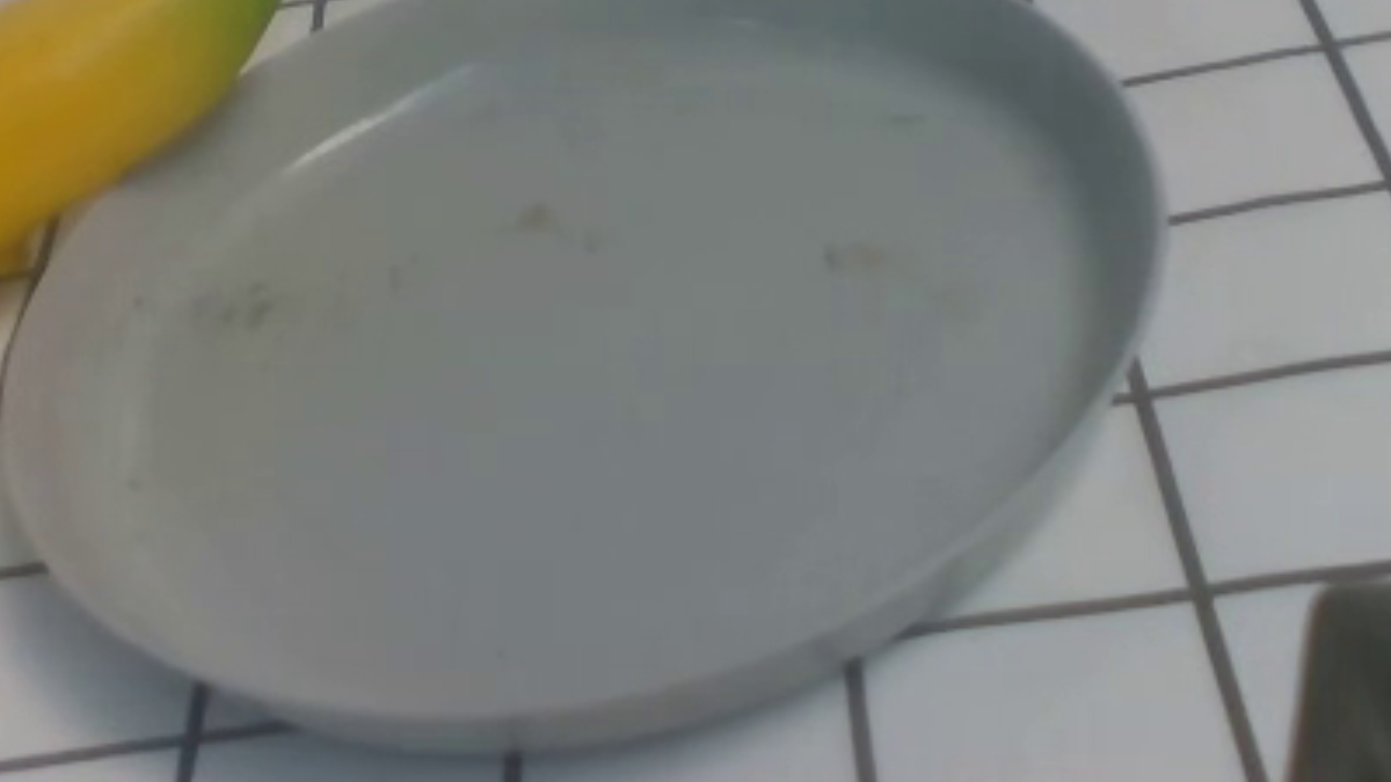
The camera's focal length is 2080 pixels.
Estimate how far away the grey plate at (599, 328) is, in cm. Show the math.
Physical size ≈ 17.9 cm
Edges: (10, 490), (1161, 202)
Size in pixels = √((1161 − 10)² + (490 − 202)²) = 1186 px
Distance = focal length × physical size / size in pixels = 2080 × 17.9 / 1186 = 31.4 cm
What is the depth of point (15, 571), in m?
0.328
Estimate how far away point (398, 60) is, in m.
0.398
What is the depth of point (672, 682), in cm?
26.8
